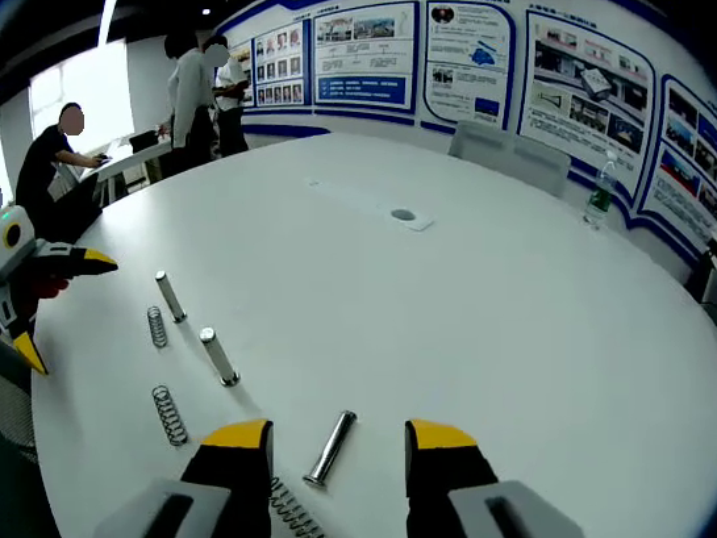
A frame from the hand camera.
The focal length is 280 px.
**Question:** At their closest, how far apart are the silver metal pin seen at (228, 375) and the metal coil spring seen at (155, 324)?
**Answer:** 8 cm.

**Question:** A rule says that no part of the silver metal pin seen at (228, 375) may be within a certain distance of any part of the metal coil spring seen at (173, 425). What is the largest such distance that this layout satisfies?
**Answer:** 4 cm.

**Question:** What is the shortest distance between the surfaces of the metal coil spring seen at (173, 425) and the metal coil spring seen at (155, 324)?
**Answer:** 5 cm.

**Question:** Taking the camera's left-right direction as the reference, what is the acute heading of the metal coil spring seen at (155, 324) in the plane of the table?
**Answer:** 51 degrees.

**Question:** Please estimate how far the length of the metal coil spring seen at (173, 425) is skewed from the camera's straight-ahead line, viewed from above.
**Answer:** 45 degrees.

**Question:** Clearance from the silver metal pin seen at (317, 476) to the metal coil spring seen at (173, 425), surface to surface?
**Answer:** 9 cm.

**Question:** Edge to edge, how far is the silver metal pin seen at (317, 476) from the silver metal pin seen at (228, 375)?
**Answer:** 9 cm.

